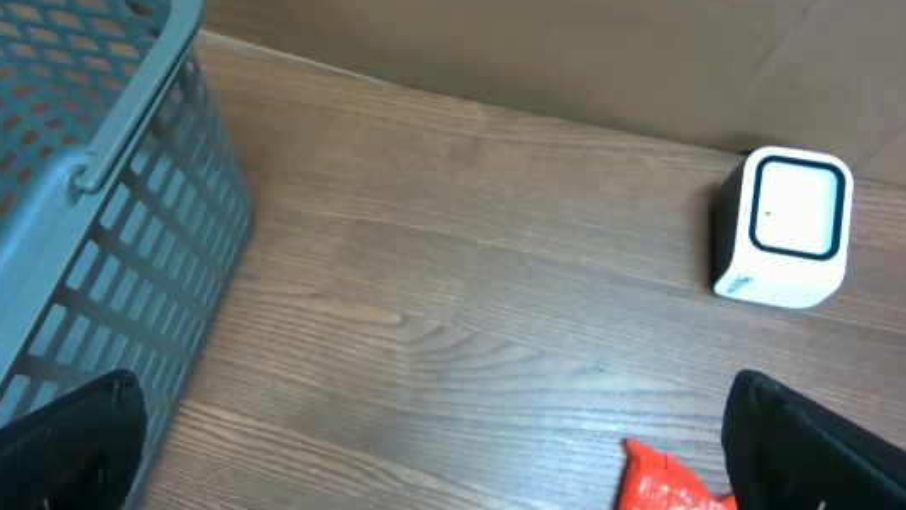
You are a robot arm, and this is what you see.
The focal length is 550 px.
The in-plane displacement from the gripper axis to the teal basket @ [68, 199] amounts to 18.4 cm left and 4.8 cm down.
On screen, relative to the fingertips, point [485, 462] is lower.
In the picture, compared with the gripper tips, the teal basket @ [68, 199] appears higher.
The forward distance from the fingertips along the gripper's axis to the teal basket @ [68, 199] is 18.2 cm.
